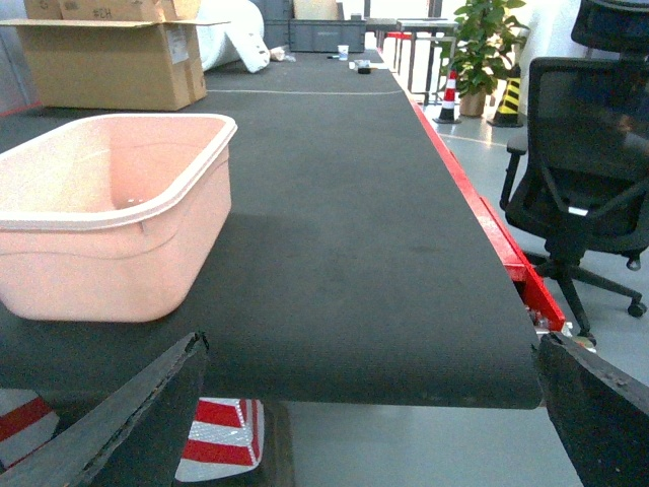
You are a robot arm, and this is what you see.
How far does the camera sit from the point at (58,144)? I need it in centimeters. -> roughly 54.0 cm
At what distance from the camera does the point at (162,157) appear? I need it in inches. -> roughly 24.4 in
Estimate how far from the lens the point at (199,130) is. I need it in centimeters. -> roughly 59.7 cm
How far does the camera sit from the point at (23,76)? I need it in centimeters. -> roughly 138.2 cm
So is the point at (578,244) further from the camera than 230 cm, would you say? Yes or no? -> no
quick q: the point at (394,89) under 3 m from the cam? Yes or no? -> yes
